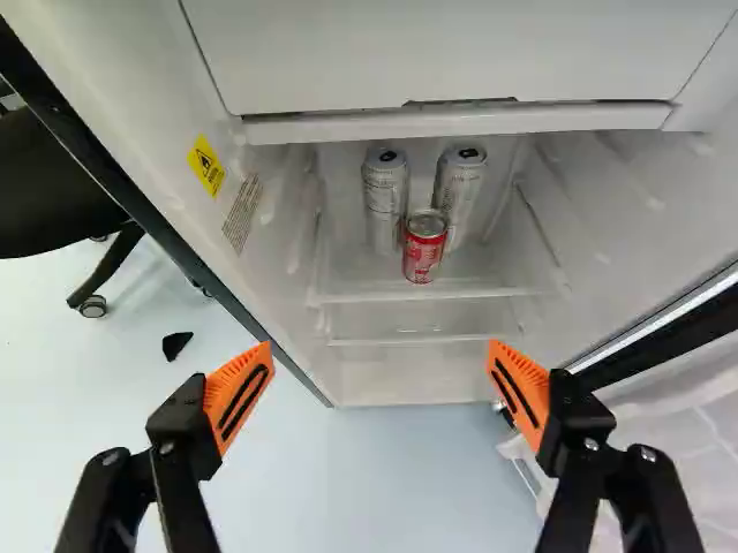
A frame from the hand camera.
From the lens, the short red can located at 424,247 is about 0.350 meters away.
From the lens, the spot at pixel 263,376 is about 0.171 meters away.
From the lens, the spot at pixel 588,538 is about 0.076 meters away.
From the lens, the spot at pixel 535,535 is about 0.554 meters away.
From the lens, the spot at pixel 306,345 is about 0.400 meters away.
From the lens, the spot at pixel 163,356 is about 0.803 meters away.
